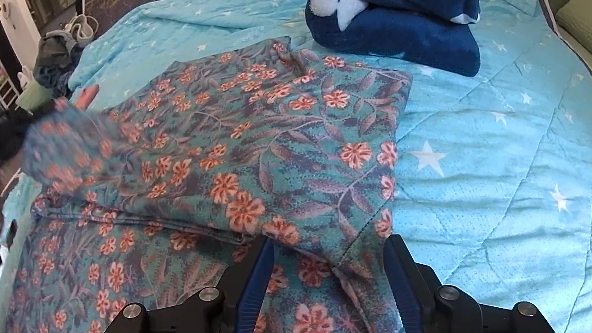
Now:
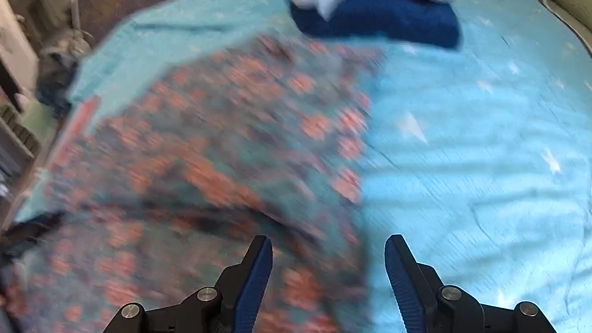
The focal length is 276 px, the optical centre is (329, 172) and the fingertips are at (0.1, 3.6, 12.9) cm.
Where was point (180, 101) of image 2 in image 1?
[181, 101]
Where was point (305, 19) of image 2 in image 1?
[320, 28]
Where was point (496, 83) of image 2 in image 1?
[509, 113]
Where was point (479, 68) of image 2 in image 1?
[493, 96]
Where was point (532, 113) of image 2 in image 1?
[541, 147]
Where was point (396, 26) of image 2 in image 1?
[415, 46]
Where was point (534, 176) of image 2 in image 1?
[543, 213]
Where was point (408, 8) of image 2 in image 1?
[429, 28]
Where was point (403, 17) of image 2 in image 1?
[423, 36]
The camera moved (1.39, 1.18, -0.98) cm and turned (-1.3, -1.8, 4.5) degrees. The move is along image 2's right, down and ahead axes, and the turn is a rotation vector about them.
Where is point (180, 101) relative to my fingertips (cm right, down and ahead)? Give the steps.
In image 1: (181, 101)
Lens distortion: too large to triangulate
Depth ≈ 26.7 cm
Right of the camera ≈ -16.7 cm
Down from the camera ≈ -7.8 cm
Offset = (right, down, depth) − fingertips = (-16.7, -7.8, 26.7) − (0.1, 3.6, 12.9) = (-16.8, -11.4, 13.8) cm
Between the fingers? no
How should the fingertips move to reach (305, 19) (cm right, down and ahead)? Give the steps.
In image 1: (320, 28)
Lens distortion: too large to triangulate
Depth ≈ 25.6 cm
Right of the camera ≈ -2.6 cm
Down from the camera ≈ -16.0 cm
Offset = (right, down, depth) − fingertips = (-2.6, -16.0, 25.6) − (0.1, 3.6, 12.9) = (-2.7, -19.6, 12.7) cm
Between the fingers? no
